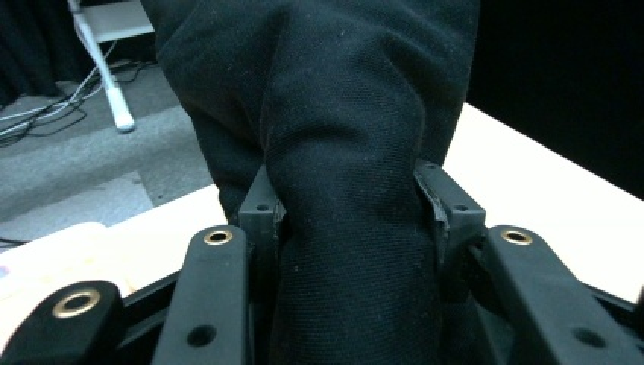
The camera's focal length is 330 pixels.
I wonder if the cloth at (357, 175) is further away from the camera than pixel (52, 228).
no
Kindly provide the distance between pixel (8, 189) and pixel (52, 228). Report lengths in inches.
Straight line: 12.4 inches.
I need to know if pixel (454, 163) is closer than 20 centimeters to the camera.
no
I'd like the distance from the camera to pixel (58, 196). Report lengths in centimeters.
Somewhere near 119.6 centimeters.
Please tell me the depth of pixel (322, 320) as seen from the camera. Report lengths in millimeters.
About 73 millimeters from the camera.
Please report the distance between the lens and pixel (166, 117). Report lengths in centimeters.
Estimated at 155.1 centimeters.
